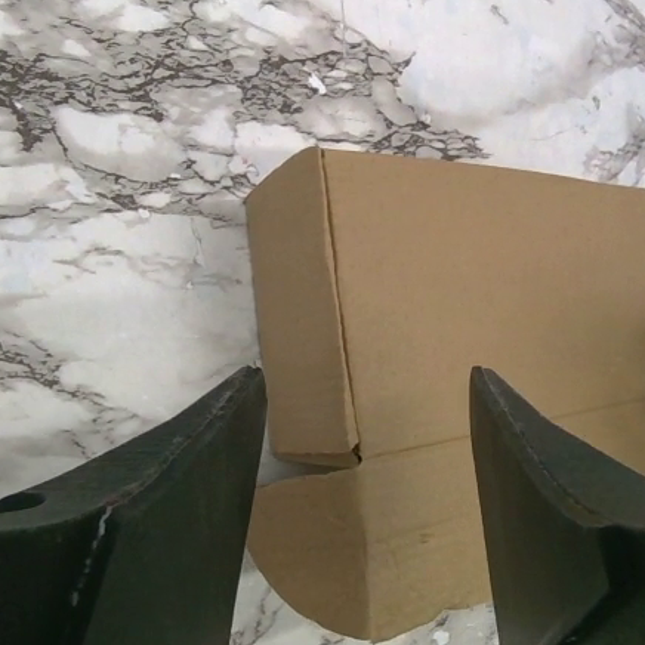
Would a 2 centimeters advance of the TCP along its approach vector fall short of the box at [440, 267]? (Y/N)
Y
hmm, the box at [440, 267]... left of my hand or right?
right
